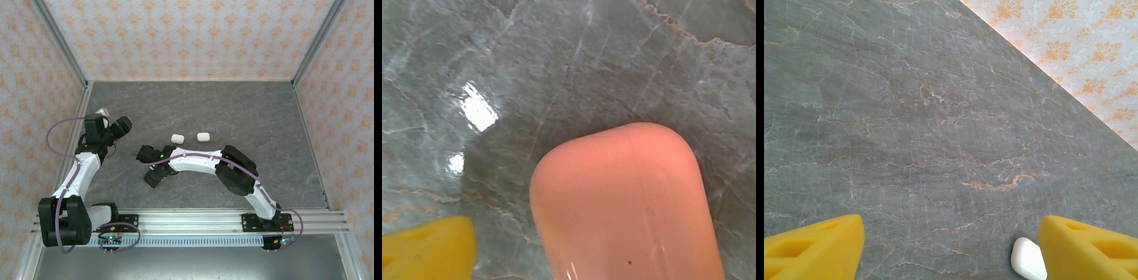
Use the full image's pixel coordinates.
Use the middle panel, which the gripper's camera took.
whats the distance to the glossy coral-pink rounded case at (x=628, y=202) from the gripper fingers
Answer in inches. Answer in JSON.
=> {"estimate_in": 0.6}
